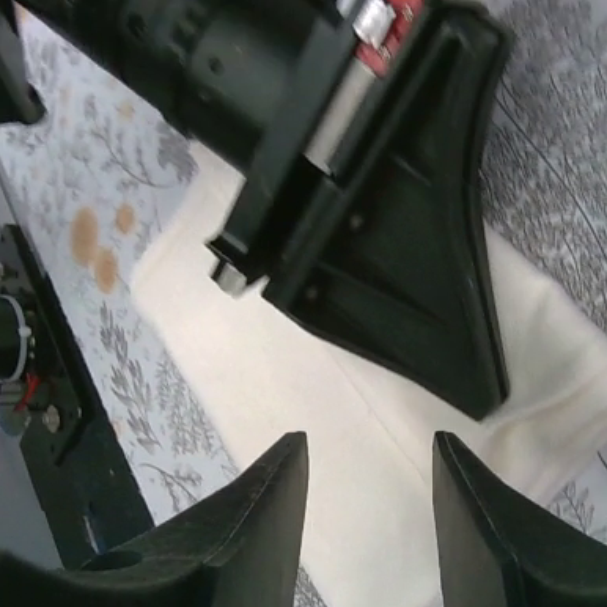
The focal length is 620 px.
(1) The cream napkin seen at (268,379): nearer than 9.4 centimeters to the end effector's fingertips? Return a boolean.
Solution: false
